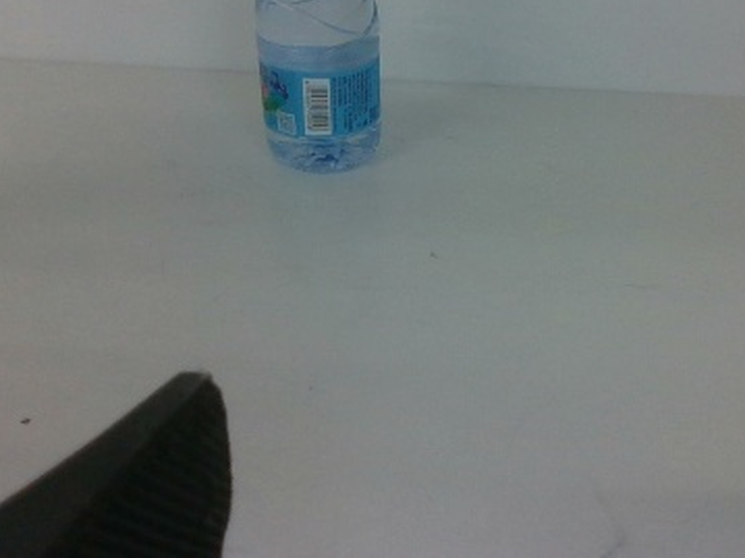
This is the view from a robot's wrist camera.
<question>How much does the wrist need to advance for the fingertips to be even with the bottle at (318, 21)?</question>
<answer>about 0.383 m</answer>
<question>Is the bottle at (318, 21) to the gripper's left or to its right?</question>
<answer>left</answer>
